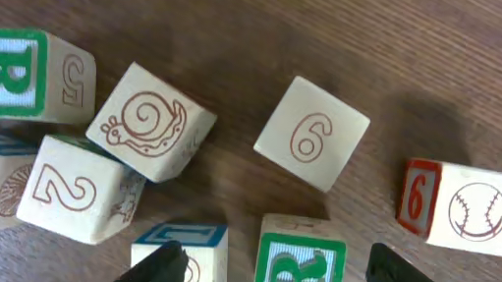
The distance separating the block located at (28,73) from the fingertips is 10.3 cm.
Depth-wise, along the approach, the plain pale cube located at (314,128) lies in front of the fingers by 3.0 cm.
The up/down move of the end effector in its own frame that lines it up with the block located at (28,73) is 4.8 cm up.
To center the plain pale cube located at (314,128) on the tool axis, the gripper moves 1.4 cm to the right and 3.0 cm up.
